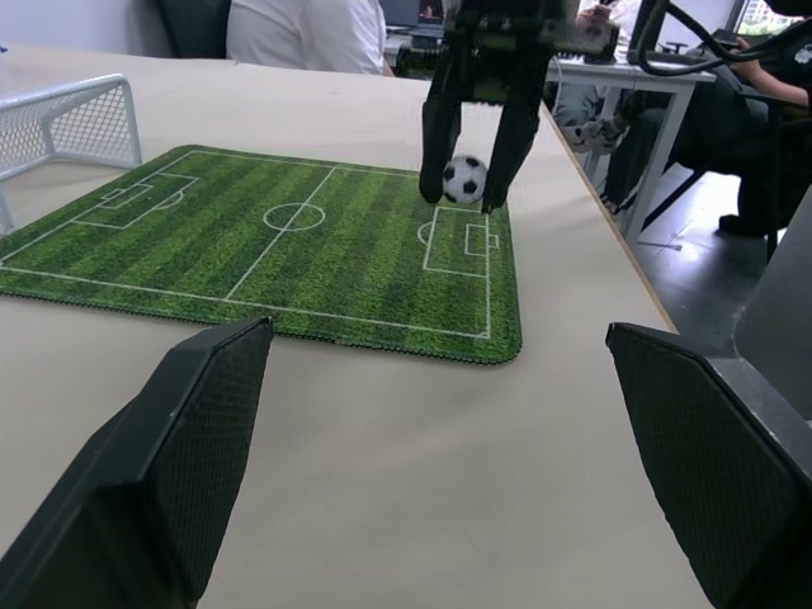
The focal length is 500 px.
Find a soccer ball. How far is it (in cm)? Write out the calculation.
Location: (466, 171)
Edges: (464, 156), (464, 203)
Size in the image = 203 − 156 = 47 px
Physical size ≈ 2.4 cm
Depth = focal length × physical size / size in the image = 500 × 2.4 / 47 = 25.5 cm
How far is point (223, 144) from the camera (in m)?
0.393
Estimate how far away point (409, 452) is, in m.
0.152
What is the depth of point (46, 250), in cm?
23.2
